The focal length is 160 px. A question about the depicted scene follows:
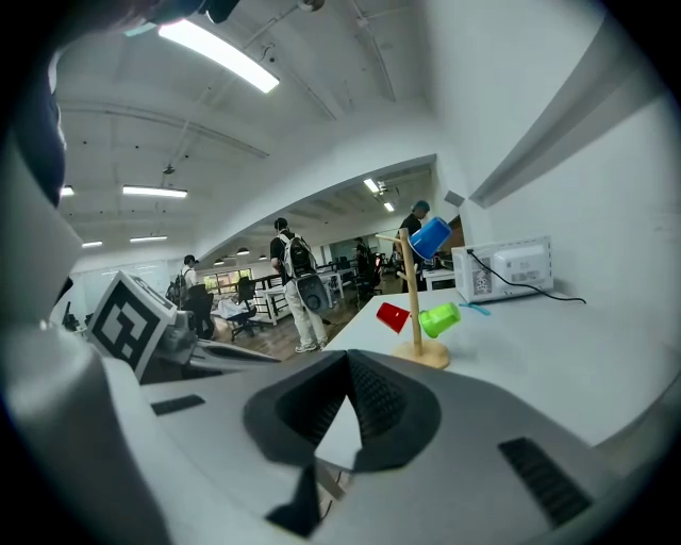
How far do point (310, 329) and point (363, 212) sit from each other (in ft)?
14.248

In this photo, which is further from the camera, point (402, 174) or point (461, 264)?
point (402, 174)

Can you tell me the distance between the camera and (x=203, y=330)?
1.778 m

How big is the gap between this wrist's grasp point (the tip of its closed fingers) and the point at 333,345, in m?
0.488

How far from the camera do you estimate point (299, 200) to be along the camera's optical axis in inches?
96.49

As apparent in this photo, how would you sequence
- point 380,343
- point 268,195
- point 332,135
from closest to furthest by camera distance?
point 380,343 < point 332,135 < point 268,195

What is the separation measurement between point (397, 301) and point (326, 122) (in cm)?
286.7

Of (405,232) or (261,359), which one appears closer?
(261,359)

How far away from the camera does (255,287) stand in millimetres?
3070

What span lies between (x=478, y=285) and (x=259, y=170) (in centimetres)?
376.8

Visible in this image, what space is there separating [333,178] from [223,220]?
124.48 inches

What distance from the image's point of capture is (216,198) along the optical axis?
3436 mm

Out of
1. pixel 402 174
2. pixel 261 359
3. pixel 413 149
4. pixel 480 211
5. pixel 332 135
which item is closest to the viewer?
pixel 261 359

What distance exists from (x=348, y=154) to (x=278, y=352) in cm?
292.3

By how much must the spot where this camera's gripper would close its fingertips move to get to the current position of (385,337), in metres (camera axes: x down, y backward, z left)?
(0.189, -0.420, -0.145)

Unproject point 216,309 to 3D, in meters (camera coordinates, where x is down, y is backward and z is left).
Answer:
(0.808, -2.646, 2.597)

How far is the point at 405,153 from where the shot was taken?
171.3 cm

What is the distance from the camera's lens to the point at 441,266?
1.598m

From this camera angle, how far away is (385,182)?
12.270 ft

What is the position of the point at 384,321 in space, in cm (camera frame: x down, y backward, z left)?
(13.7, -39.7, -9.9)

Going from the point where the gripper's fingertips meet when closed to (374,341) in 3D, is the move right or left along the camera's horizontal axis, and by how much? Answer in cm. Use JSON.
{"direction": "right", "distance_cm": 10.2}

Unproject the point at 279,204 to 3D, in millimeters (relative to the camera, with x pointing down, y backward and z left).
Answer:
(-1134, -2604, 1185)

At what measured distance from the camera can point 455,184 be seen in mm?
1454

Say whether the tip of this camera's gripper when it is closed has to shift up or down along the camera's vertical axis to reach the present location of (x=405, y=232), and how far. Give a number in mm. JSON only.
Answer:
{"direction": "up", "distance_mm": 138}

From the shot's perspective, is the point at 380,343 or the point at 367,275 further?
the point at 367,275

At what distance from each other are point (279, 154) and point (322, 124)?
981 mm

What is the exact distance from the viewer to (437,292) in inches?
35.58
